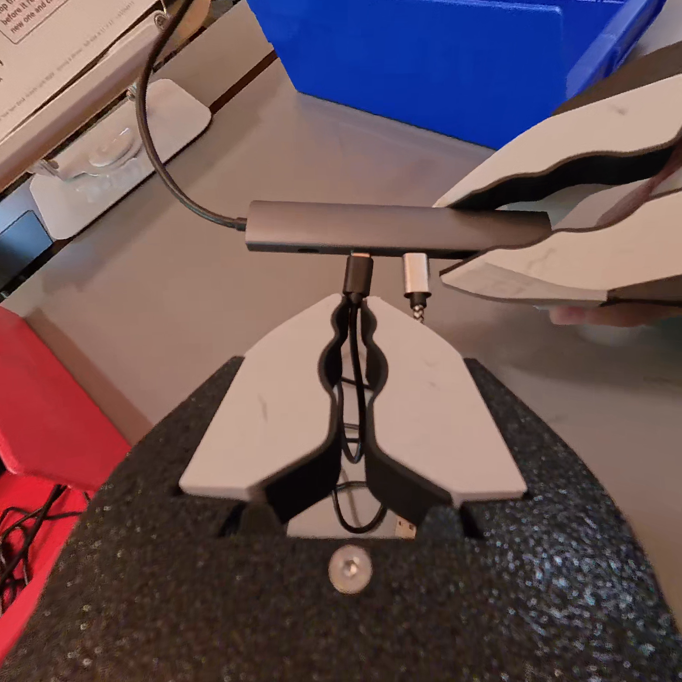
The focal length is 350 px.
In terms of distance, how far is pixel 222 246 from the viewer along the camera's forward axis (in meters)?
0.319

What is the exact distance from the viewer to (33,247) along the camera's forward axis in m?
0.403

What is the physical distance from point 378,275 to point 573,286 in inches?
6.18

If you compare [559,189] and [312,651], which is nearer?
[312,651]

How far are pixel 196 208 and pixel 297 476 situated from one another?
0.133 m

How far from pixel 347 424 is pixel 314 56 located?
1.053ft

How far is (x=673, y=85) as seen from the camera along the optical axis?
11.2 cm

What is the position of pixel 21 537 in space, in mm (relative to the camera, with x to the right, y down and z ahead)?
(-225, 137, 263)

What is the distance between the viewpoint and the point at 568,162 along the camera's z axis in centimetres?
12.3

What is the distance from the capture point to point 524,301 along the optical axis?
13.0 cm

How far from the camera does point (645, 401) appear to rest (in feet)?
0.597

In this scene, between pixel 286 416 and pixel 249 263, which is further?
pixel 249 263

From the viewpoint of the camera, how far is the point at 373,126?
32.0 centimetres

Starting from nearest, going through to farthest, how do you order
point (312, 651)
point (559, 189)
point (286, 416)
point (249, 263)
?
point (312, 651) → point (286, 416) → point (559, 189) → point (249, 263)

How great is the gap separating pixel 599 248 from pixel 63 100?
15.00 inches

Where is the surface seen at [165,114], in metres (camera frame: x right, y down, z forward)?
(-0.214, -0.279, 0.426)

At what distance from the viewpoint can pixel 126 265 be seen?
0.347 meters

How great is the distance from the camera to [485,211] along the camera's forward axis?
14.0 centimetres

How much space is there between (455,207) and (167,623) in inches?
5.87

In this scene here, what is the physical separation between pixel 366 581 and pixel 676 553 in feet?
0.637

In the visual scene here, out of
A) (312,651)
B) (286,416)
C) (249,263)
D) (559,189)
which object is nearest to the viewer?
(312,651)

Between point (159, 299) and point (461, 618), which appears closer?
point (461, 618)

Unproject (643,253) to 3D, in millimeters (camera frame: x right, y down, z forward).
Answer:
(97, -29, 108)
